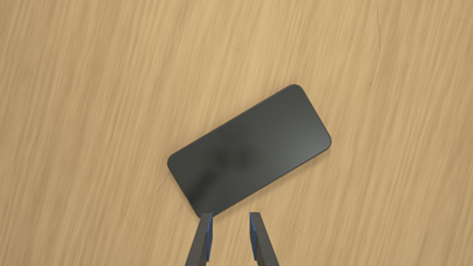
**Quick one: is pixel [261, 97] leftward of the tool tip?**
no

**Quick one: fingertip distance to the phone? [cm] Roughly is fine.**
11 centimeters

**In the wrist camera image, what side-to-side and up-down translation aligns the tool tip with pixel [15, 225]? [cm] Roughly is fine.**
left 20 centimeters; down 4 centimeters

